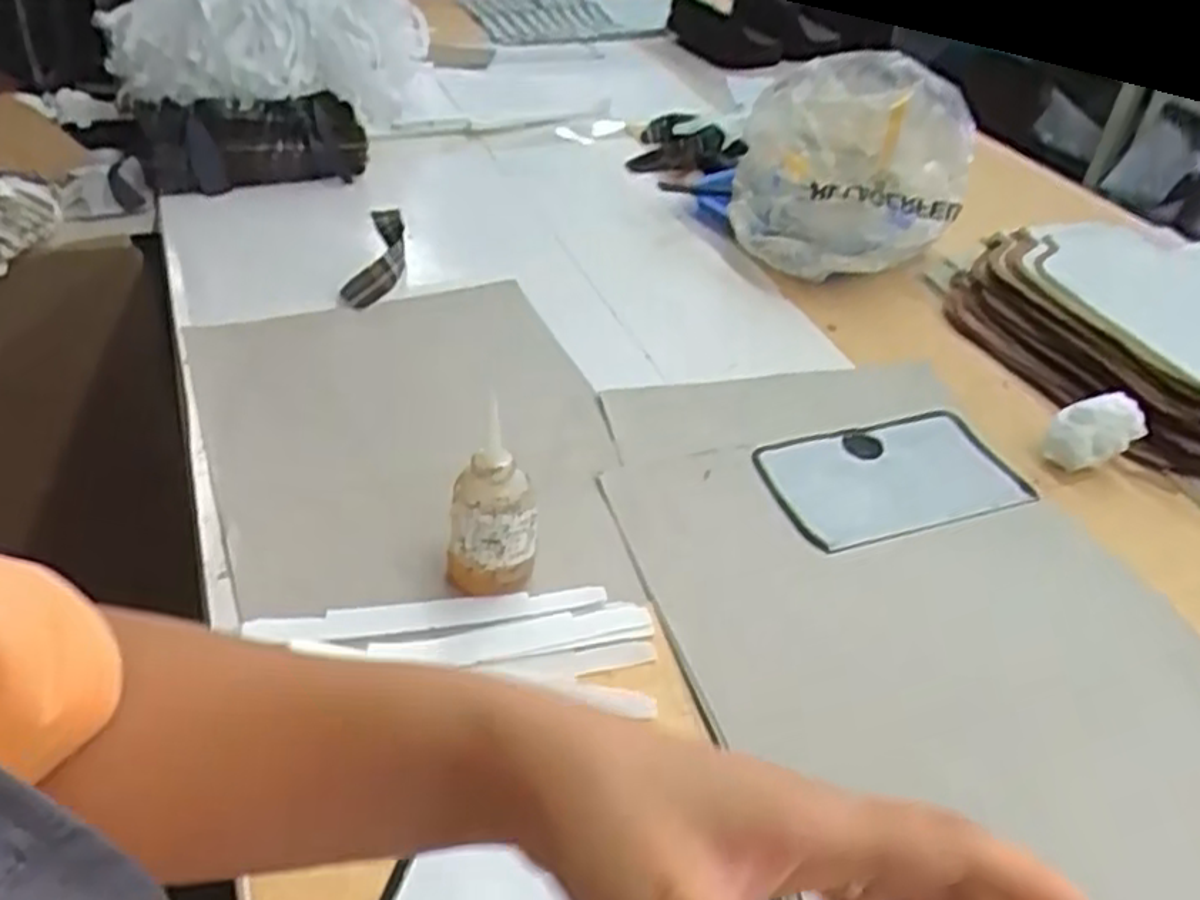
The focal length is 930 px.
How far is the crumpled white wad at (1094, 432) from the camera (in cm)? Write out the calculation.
Edge pixels: (1042, 455), (1140, 407)
Real size ~ 9.6 cm
Apparent size = sqrt((1140 - 1042)**2 + (455 - 407)**2) = 109 px
Depth = focal length * real size / apparent size = 930 * 9.6 / 109 = 81.9 cm
